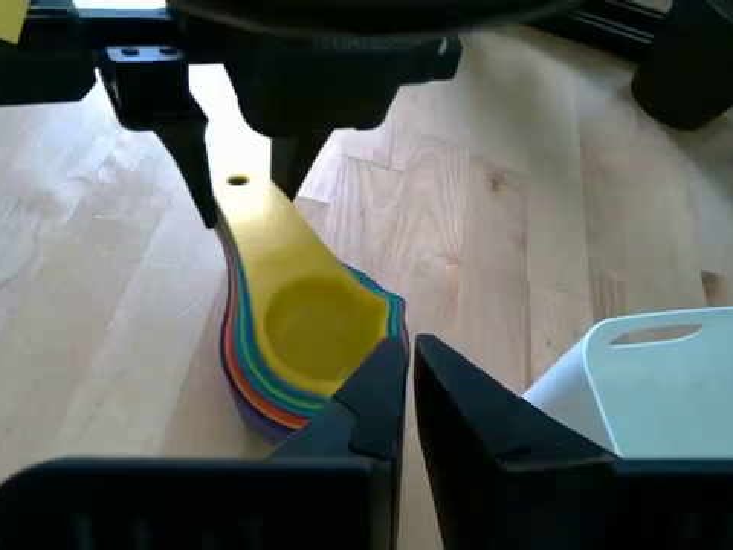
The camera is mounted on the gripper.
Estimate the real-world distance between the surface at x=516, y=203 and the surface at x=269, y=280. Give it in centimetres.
About 22.8 cm
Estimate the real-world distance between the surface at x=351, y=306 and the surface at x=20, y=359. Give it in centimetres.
About 17.0 cm
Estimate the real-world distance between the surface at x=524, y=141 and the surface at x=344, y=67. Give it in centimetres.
About 30.2 cm
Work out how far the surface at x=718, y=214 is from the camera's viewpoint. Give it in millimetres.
About 415 mm
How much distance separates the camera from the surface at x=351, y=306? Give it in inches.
About 8.2 in
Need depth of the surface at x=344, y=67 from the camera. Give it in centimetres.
About 14.0 cm
